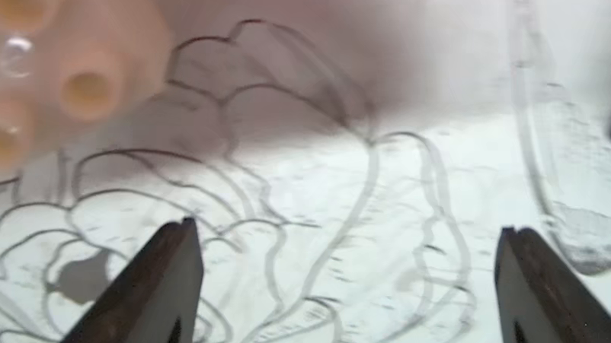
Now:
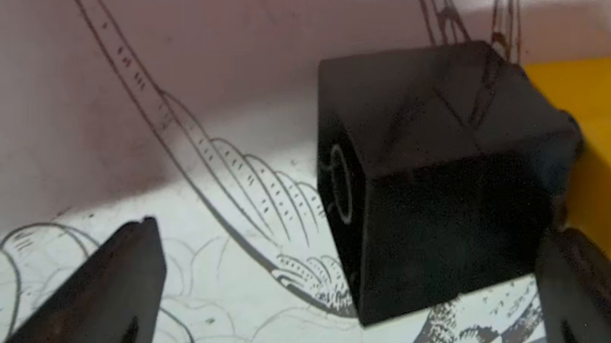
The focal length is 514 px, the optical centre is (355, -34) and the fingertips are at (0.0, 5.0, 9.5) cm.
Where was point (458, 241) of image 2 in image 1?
out of view
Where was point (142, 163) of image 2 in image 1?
[497, 94]
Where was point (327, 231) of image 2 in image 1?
[601, 183]
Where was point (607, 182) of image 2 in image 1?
out of view
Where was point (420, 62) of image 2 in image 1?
out of view
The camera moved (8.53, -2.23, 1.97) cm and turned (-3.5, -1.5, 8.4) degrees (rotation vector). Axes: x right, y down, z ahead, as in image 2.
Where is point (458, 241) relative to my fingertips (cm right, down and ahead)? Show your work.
Match in image 1: out of view, so can't triangulate
Estimated depth ≈ 8.8 cm
Right of the camera ≈ 1.8 cm
Down from the camera ≈ 4.4 cm
Offset = (right, down, depth) - fingertips = (1.8, 4.4, 8.8) - (0.0, 5.0, 9.5) = (1.8, -0.6, -0.7) cm
Between the fingers? yes
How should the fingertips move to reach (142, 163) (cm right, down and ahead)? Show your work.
Match in image 1: (497, 94)
Lens distortion: small
Without the rotation = (497, 94) rotated by (3.5, 1.5, -8.4) degrees = (525, 39)
Shift in x = 525 - 142 = 383 px
Pixels from centre = 525 - 355 = 170 px
Depth = (focal length * move right - pixels from centre * move ahead) / shift = (514 * 8.53 - 170 * 1.97) / 383 = (4384.42 - 334.9) / 383 = 4049.52 / 383 = 10.6 cm
Right of the camera ≈ -4.3 cm
Down from the camera ≈ 3.8 cm
Offset = (right, down, depth) - fingertips = (-4.3, 3.8, 10.6) - (0.0, 5.0, 9.5) = (-4.3, -1.2, 1.1) cm
Between the fingers? maybe
